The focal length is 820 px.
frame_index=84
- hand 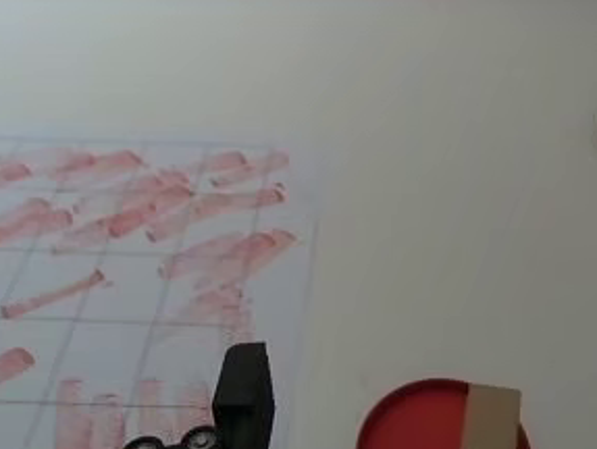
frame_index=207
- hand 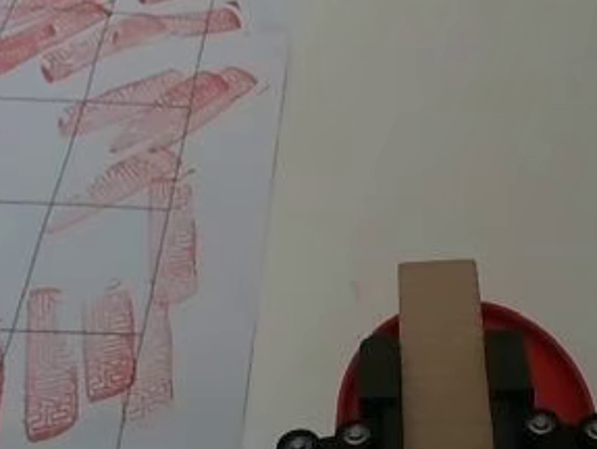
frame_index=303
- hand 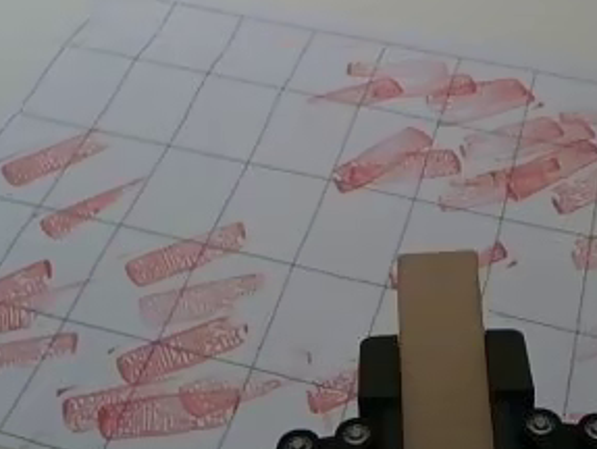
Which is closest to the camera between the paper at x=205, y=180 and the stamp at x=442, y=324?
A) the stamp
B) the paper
A
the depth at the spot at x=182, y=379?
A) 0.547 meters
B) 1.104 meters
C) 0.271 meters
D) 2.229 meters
C
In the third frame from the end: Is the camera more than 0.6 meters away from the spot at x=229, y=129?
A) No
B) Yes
A
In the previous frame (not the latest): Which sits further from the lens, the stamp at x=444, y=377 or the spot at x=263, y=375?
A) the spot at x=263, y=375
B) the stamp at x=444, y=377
A
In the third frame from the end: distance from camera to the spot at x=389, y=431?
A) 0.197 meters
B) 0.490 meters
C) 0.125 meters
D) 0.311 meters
D
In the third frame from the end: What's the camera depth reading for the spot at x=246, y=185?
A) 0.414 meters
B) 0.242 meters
A
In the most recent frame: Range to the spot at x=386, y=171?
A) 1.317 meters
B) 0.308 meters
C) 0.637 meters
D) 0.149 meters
B
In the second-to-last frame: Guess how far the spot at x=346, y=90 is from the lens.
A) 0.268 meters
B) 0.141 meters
A
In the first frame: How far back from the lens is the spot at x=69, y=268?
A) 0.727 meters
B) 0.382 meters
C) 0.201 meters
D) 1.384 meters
B
